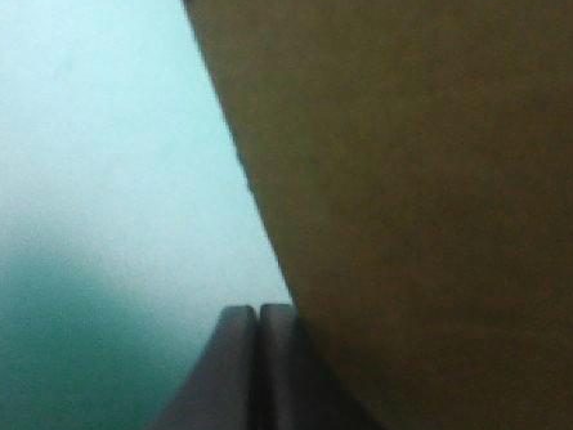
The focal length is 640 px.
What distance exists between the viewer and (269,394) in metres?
0.09

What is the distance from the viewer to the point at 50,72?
1.374ft

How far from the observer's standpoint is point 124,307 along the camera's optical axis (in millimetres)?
378

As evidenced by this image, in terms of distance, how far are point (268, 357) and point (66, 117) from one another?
0.35 meters

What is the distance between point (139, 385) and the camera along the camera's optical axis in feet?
1.19

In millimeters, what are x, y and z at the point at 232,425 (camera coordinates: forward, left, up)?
(79, 7, -25)

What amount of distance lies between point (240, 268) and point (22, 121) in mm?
174

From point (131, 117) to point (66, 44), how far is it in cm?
6.9

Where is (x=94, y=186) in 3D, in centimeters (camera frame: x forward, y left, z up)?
(40.2, 12.3, 1.9)

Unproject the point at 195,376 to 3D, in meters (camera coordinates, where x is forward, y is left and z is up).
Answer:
(0.091, 0.013, -0.023)

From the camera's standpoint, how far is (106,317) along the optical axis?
36.8 cm

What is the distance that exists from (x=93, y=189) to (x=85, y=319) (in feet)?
0.28

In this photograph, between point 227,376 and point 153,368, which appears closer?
point 227,376

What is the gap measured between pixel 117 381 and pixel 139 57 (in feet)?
0.81

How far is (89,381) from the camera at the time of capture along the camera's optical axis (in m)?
0.35

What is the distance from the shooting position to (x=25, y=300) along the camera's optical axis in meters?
0.34

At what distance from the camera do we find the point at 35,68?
412 millimetres

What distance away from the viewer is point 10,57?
40.4 cm

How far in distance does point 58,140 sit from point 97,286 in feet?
0.33

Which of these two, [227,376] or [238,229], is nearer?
[227,376]
